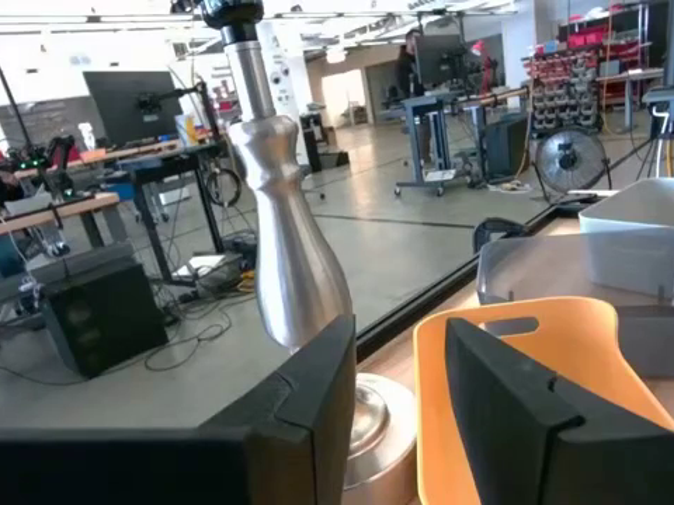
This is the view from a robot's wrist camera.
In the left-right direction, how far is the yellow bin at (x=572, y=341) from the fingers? Close to 0.139 meters right.
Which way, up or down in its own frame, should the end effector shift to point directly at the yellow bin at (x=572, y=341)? Shift down.
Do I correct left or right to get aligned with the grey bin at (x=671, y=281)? Right!
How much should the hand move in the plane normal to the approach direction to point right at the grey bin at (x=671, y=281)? It's 0.295 meters right and 0.118 meters down.
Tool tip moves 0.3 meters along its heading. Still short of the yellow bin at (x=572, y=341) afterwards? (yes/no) no
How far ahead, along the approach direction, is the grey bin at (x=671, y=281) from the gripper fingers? That'd be 0.312 meters.
